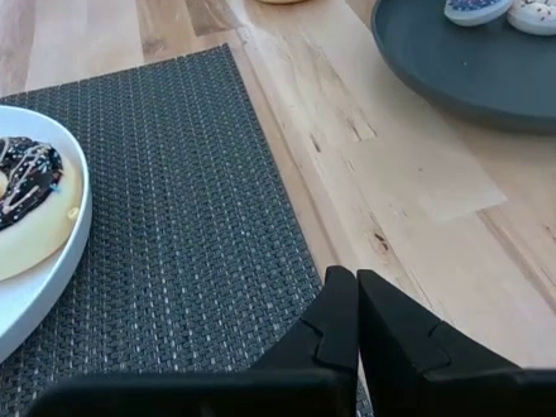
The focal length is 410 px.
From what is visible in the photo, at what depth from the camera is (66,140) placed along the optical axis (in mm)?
238

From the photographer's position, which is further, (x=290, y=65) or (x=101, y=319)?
(x=290, y=65)

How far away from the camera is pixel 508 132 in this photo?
0.234m

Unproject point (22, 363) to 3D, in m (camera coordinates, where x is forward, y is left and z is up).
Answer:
(0.183, 0.107, -0.065)

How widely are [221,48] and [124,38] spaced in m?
0.088

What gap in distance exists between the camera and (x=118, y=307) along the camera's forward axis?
19.4 cm

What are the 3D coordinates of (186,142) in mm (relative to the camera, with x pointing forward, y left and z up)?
(260, 55, 41)

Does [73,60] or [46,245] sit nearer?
[46,245]

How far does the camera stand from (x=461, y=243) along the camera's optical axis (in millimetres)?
192

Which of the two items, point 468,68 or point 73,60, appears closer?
point 468,68

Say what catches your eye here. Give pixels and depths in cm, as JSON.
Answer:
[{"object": "dark dish", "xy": [542, 77], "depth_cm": 25.4}, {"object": "cream mini", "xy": [542, 9], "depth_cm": 27.0}, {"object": "blue mini", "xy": [480, 3], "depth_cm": 27.9}]

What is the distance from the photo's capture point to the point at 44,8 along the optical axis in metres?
0.402

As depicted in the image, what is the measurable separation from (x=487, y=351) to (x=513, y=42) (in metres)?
0.295

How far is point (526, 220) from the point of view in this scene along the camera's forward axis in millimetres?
195

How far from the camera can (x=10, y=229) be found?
191mm

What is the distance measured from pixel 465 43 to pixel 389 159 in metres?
0.128

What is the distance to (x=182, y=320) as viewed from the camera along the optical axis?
18.6cm

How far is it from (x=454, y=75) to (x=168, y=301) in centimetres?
22.3
